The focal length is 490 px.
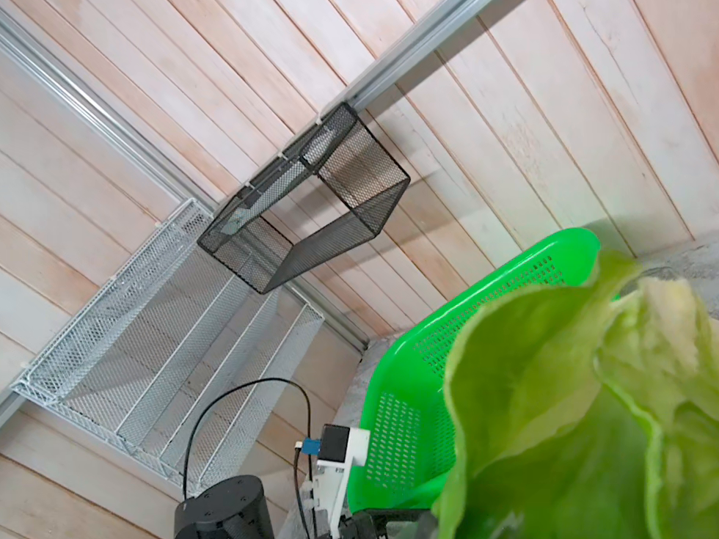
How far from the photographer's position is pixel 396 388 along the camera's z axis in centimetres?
73.0

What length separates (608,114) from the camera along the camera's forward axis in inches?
20.22

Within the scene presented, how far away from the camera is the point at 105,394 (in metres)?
0.808

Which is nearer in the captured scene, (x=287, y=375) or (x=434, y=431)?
(x=434, y=431)

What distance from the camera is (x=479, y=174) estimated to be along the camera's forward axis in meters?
0.663

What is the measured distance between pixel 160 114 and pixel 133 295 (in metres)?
0.278

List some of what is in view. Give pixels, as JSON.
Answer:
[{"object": "cabbage", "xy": [690, 512]}]

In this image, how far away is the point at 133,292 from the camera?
0.849 m

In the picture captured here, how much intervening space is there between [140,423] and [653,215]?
784 mm

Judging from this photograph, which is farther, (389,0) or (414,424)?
(414,424)

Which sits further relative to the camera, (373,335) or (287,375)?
(373,335)

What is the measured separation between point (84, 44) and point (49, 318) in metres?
0.395

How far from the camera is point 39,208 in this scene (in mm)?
840

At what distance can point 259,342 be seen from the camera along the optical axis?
939 mm

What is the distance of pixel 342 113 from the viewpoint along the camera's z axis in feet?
2.067

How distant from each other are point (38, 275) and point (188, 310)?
7.98 inches

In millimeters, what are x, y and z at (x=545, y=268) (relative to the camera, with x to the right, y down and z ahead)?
(242, -1, 609)

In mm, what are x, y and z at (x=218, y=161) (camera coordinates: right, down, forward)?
(-230, -172, 894)
